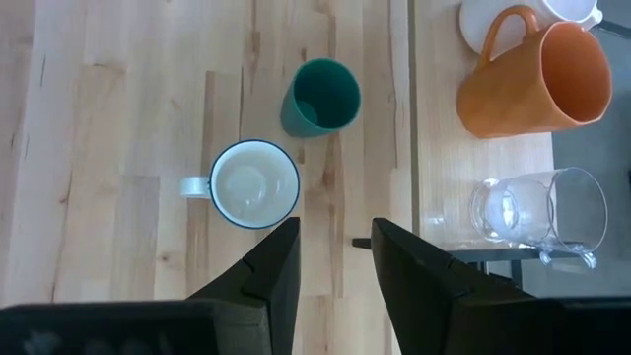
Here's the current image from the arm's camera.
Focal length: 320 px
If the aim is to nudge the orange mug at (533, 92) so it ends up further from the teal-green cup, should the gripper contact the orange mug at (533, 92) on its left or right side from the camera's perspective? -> Left
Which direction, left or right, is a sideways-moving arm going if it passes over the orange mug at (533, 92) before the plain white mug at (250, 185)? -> Left
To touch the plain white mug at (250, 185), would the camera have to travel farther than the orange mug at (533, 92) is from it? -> Yes
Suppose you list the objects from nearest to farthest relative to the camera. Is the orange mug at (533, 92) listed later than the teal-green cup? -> No
